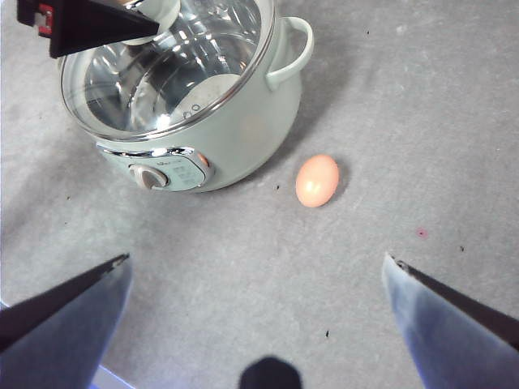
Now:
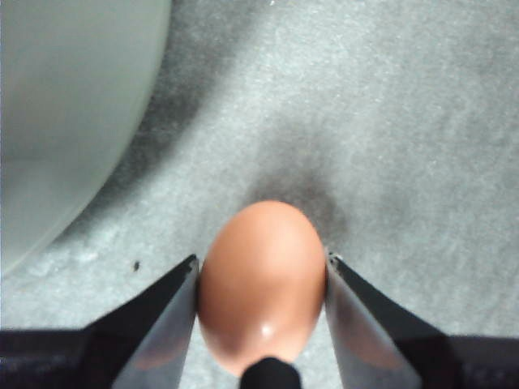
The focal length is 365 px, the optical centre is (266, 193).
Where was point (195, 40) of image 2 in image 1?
[304, 116]
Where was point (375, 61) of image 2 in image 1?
[365, 120]
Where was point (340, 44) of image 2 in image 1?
[354, 116]
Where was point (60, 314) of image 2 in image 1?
[248, 203]
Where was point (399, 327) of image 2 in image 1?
on the gripper
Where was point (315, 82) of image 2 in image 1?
[344, 127]
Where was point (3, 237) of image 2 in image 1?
[253, 153]
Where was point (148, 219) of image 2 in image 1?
[283, 171]
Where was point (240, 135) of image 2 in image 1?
[317, 144]
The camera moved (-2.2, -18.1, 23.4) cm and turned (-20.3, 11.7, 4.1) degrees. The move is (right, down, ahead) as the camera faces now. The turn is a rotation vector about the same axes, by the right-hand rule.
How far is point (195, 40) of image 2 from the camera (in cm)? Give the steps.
Match in image 1: (304, 116)
Lens distortion: small
With the camera's turn undone = (304, 116) rotated by (20.3, -11.7, -4.1) degrees = (217, -38)
Shift in y = -38 - 40 = -78 px
Pixels from centre = -38 - 193 = -231 px
Depth = (focal length * move down - pixels from centre * move ahead) / shift = (365 * (-18.1) - (-231) * 23.4) / (-78) = (-6606.5 - (-5405.4)) / (-78) = -1201.1 / (-78) = 15.4 cm
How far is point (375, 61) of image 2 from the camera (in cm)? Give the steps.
Match in image 1: (365, 120)
Lens distortion: small
With the camera's turn undone = (365, 120) rotated by (20.3, -11.7, -4.1) degrees = (285, -32)
Shift in y = -32 - 61 = -93 px
Pixels from centre = -32 - 193 = -225 px
Depth = (focal length * move down - pixels from centre * move ahead) / shift = (365 * (-18.1) - (-225) * 23.4) / (-93) = (-6606.5 - (-5265)) / (-93) = -1341.5 / (-93) = 14.4 cm
